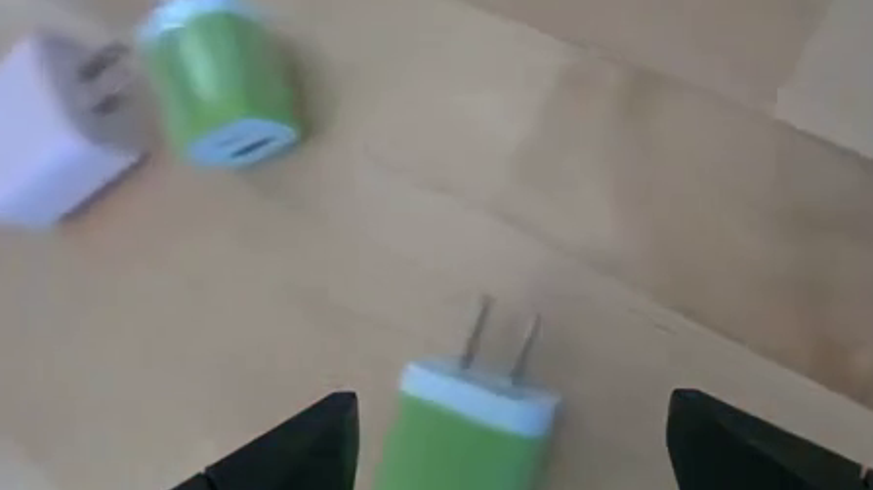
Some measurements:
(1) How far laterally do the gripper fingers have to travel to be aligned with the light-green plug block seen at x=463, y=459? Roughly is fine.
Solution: 11 millimeters left
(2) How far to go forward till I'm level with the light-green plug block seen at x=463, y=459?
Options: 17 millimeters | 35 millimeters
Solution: 17 millimeters
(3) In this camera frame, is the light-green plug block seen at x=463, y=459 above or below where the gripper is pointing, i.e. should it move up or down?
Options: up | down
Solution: down
